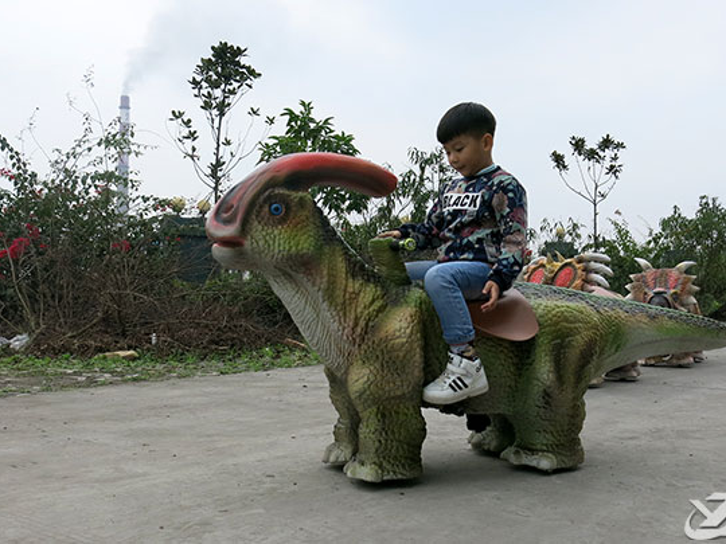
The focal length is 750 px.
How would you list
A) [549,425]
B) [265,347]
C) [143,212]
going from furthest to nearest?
[143,212]
[265,347]
[549,425]

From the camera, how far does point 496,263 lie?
9.40ft

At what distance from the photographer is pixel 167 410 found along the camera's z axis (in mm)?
4789

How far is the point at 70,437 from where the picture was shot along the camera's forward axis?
3910 mm

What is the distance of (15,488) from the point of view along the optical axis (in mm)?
2918

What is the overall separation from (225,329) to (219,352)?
397mm

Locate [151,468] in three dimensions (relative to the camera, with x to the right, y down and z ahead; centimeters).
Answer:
(-90, 83, 324)

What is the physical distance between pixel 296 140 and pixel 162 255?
8.04 feet

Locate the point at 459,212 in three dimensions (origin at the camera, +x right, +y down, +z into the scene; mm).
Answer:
(391, -240, 3027)

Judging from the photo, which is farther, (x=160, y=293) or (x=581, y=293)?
(x=160, y=293)

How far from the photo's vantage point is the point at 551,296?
3.24 m

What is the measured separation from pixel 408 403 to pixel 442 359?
229mm

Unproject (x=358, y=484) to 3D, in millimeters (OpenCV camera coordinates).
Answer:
(-17, 821, 2904)

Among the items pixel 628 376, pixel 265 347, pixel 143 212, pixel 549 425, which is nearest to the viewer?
pixel 549 425

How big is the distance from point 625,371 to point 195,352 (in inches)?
172

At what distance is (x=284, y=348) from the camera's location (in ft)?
28.7

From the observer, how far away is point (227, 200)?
2874 mm

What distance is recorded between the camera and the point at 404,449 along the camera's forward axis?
9.35 feet

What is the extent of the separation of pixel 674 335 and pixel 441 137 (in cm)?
146

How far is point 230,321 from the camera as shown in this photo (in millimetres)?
8719

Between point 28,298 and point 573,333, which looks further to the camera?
point 28,298

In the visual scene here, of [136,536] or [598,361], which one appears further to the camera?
[598,361]

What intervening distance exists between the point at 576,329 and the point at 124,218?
7888 millimetres
